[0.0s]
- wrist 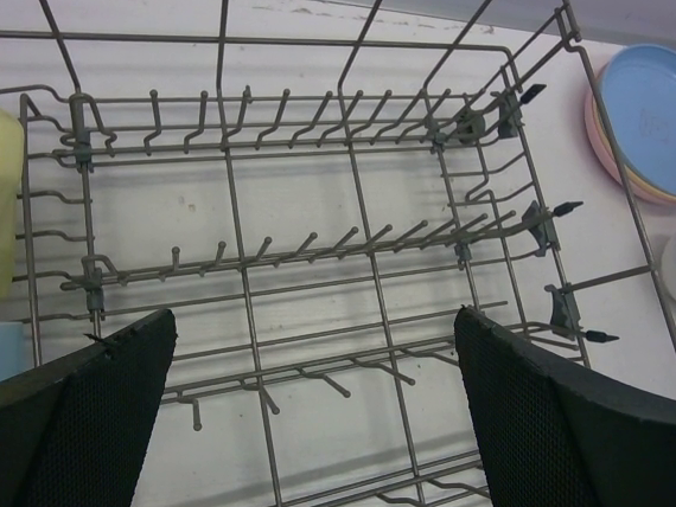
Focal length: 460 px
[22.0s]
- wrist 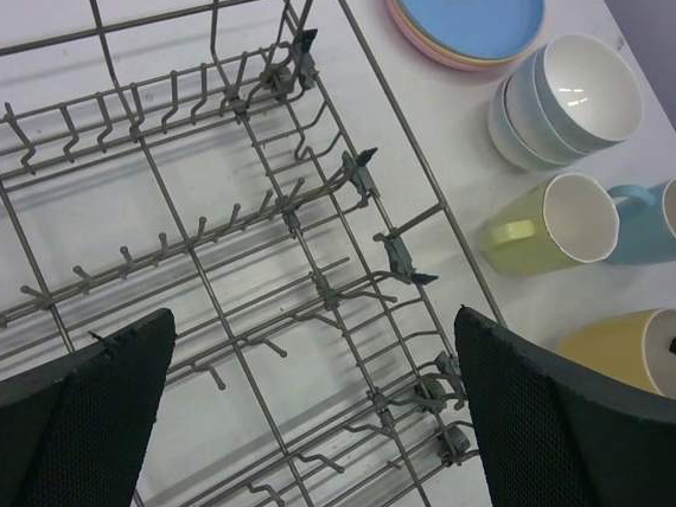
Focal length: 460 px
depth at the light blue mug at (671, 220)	48.0 centimetres
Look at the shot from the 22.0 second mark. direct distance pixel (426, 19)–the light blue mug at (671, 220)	34.2 centimetres
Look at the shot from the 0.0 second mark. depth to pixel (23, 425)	7.4 centimetres
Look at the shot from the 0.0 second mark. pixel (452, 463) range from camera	39.8 centimetres
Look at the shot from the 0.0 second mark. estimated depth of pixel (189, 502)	33.4 centimetres
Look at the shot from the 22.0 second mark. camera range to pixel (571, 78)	47.9 centimetres
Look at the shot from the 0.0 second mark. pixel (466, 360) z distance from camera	12.7 centimetres
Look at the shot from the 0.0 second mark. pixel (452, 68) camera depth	53.3 centimetres
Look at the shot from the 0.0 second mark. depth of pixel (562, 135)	54.9 centimetres
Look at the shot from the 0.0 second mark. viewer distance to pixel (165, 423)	34.4 centimetres
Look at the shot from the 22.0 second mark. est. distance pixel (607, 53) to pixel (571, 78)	4.0 centimetres
